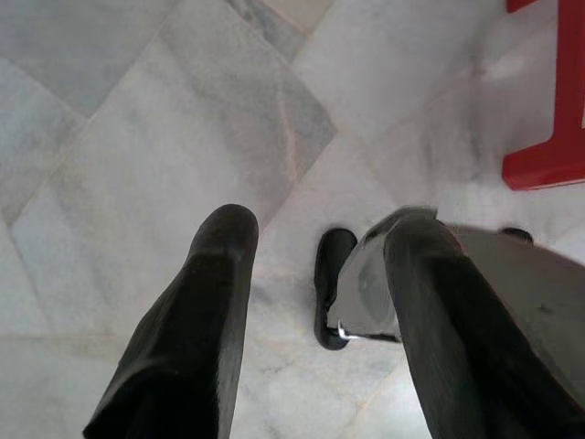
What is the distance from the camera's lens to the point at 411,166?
61.1 cm

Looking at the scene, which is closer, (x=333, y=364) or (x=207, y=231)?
(x=207, y=231)

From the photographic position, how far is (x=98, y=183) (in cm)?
60.1

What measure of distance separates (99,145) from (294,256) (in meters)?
0.37

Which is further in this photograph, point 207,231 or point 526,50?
point 526,50

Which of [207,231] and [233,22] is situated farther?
[233,22]

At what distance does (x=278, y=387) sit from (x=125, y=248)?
34.6 centimetres

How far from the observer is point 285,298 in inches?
24.26

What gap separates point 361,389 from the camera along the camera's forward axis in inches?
24.76

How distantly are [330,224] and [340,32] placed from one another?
313 mm

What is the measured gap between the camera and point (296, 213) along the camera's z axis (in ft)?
2.00

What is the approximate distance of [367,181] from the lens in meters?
0.61

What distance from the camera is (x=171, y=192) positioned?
0.60 meters

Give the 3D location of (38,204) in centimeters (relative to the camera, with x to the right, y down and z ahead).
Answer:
(-41.9, -2.5, 60.1)

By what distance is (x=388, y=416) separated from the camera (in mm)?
634

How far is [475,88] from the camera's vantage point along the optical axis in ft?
1.99

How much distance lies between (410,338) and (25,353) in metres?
0.74

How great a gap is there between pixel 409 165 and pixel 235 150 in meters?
0.29

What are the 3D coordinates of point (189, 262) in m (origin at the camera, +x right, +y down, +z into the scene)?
(-0.021, 0.009, 0.073)

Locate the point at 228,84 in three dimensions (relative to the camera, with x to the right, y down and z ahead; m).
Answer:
(-0.108, -0.218, 0.596)

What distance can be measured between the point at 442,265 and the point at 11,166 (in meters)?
0.72
